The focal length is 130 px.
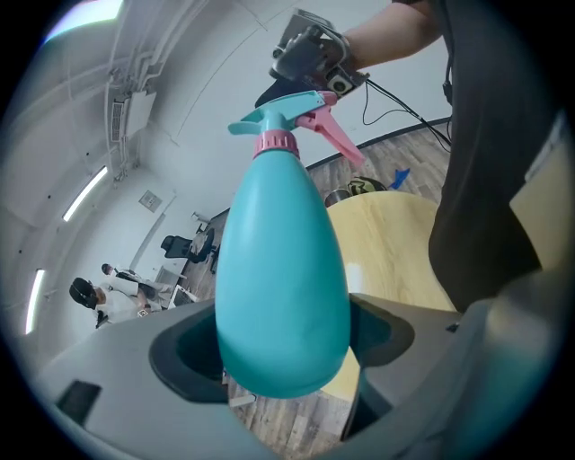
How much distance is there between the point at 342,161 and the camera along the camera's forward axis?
206.1 cm

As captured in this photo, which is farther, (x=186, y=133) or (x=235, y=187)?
(x=235, y=187)

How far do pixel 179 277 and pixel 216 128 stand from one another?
14.041 ft

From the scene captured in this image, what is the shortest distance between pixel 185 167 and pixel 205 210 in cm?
174.8

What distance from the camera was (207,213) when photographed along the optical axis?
4354mm

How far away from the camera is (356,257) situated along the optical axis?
0.376 meters

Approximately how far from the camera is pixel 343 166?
77.04 inches

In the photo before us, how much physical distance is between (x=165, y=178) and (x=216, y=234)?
2468 millimetres

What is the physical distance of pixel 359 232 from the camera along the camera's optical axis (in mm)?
410

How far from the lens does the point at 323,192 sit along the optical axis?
6.228ft

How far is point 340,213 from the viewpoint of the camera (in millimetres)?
500

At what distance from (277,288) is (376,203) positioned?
1.584 ft

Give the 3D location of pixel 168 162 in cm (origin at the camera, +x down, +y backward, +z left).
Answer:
(-173.2, -268.2, 318.0)

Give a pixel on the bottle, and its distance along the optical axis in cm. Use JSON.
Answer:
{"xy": [283, 288], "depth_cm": 7.5}

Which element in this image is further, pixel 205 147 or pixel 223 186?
pixel 223 186

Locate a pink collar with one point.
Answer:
[274,142]

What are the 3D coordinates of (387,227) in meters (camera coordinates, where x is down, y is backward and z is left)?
(0.002, -0.357, -0.302)

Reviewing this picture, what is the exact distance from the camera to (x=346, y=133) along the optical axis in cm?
184.4

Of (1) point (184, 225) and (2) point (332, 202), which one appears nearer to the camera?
(2) point (332, 202)
